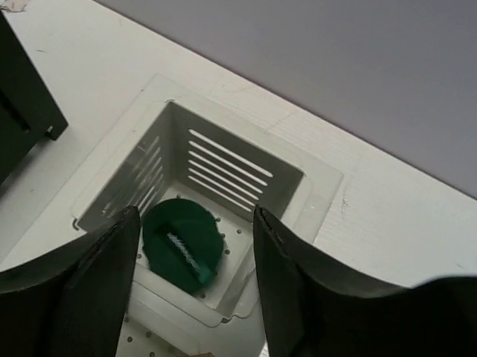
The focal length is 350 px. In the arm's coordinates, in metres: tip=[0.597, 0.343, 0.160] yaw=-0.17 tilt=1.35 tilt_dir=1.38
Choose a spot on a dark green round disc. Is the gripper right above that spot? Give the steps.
Dark green round disc: at (183, 247)
Spot straight below the gripper: (192, 259)
Error right in the picture ≈ -0.005 m
Error up in the picture ≈ 0.008 m
Picture right, in the arm's axes = (cos(yaw), sin(yaw)) = (cos(-0.17), sin(-0.17)) = (0.986, -0.169)
Picture up, in the arm's axes = (-sin(yaw), cos(yaw)) = (0.169, 0.986)
Move = error right × picture right + error up × picture up = -0.005 × (0.986, -0.169) + 0.008 × (0.169, 0.986) = (-0.004, 0.009) m
Goal = tip + move = (0.597, 0.343) + (-0.004, 0.009) = (0.593, 0.352) m
Distance to move = √((-0.004)² + 0.009²) = 0.010 m
Lined up (within 0.02 m)? 0.010 < 0.02, so yes
